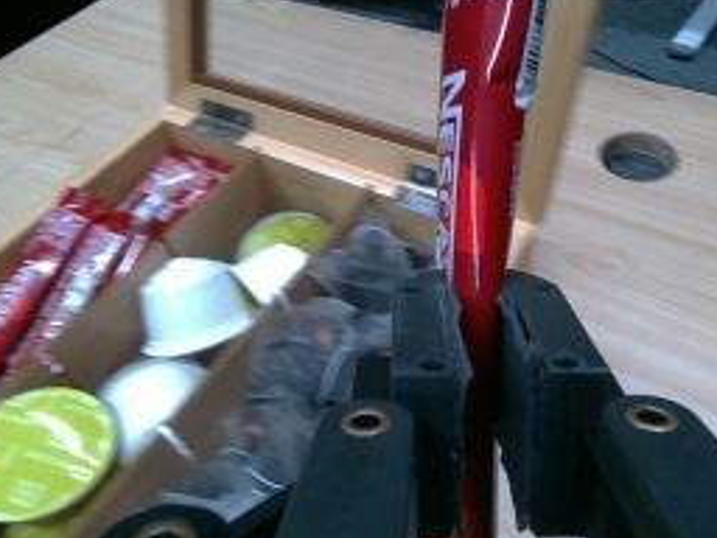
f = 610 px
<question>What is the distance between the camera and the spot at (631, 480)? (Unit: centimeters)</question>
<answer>5.9 centimeters</answer>
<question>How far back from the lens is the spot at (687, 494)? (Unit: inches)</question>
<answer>2.2 inches</answer>
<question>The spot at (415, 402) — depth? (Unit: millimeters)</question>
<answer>75 millimeters</answer>
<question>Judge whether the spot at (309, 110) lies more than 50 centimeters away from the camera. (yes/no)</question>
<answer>No</answer>
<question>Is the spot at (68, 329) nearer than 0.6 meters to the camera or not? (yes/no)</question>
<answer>Yes</answer>
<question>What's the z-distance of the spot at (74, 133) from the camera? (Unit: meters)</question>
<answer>0.488 meters</answer>
